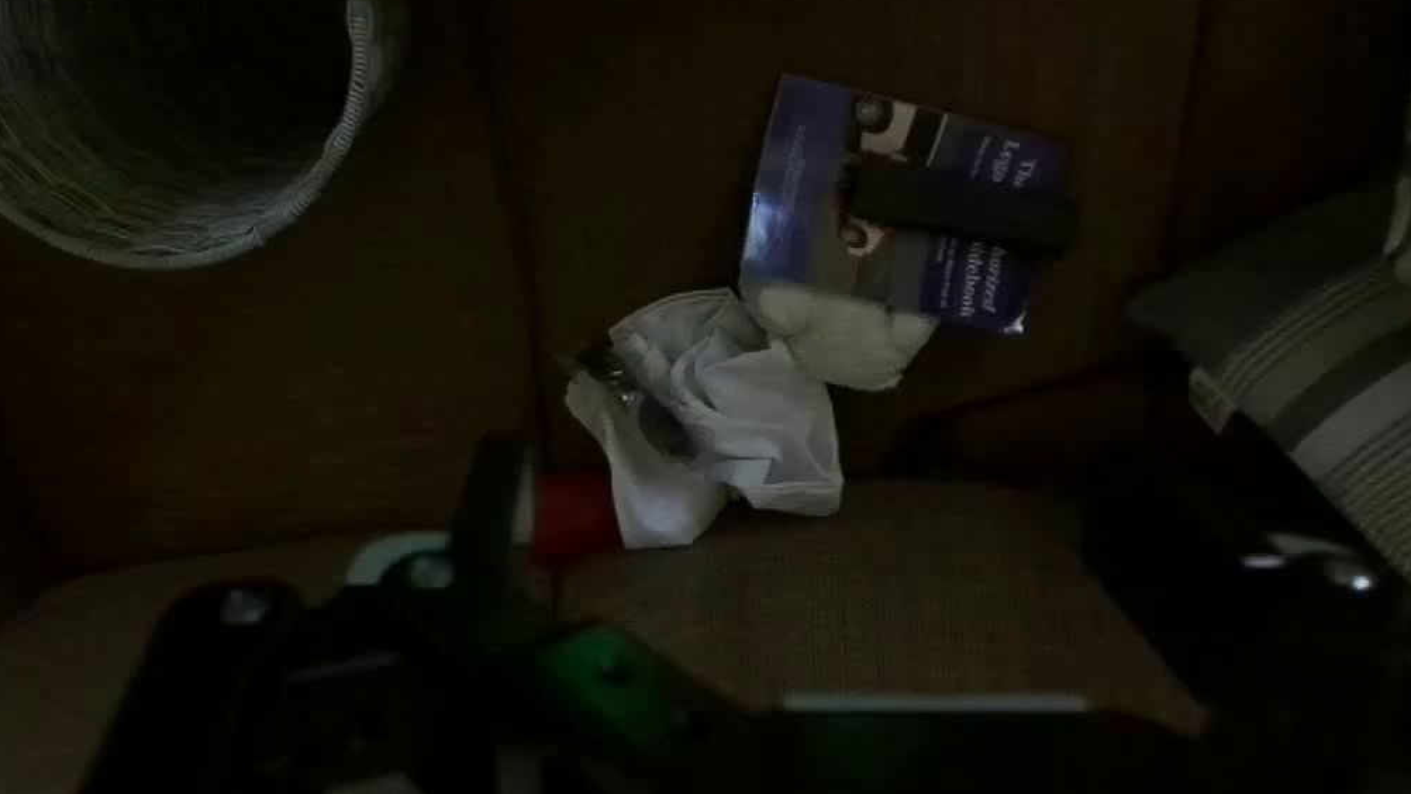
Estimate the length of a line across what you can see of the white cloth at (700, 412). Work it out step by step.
Physical size ≈ 18.1 cm
Endpoints: (676, 296), (720, 509)
Size in the image = sqrt((720 - 676)^2 + (509 - 296)^2) = 217 px
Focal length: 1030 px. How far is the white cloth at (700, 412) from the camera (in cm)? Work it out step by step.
Distance = focal length * physical size / size in the image = 1030 * 18.1 / 217 = 85.9 cm
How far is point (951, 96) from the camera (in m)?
0.77
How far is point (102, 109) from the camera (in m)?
0.71
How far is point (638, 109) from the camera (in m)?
0.81
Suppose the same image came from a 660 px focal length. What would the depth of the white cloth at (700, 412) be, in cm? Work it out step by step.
Distance = focal length * physical size / size in the image = 660 * 18.1 / 217 = 55.1 cm
